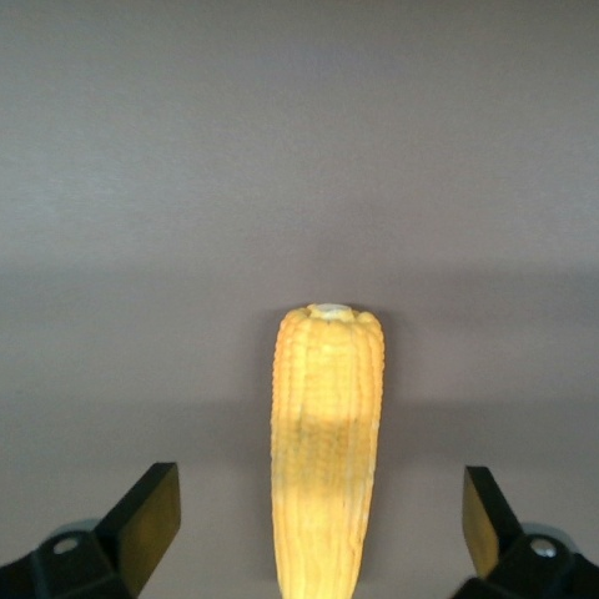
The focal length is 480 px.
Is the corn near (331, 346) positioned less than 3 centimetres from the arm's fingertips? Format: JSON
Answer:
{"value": false}
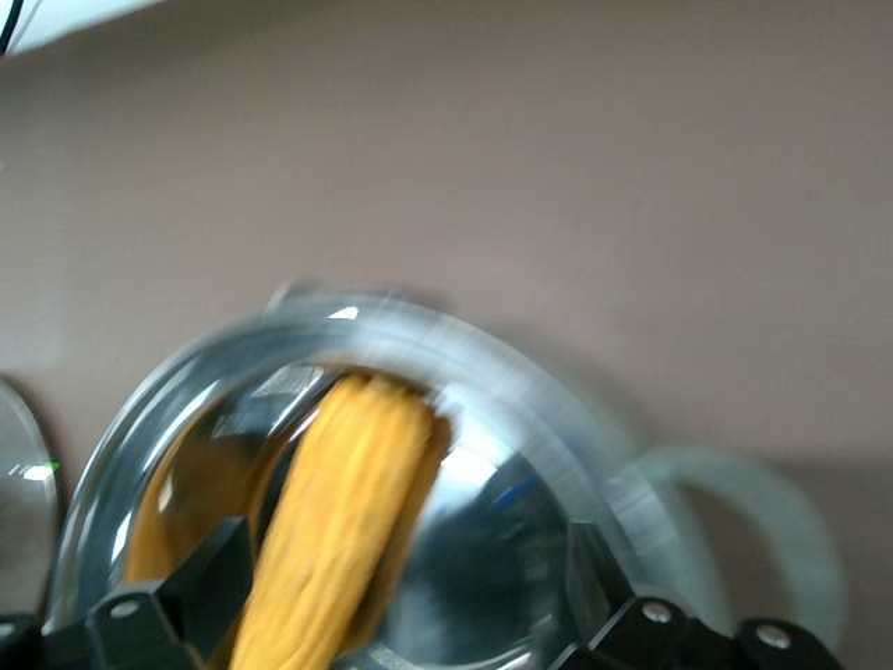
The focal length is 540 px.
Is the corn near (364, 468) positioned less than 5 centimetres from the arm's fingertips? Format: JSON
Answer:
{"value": true}
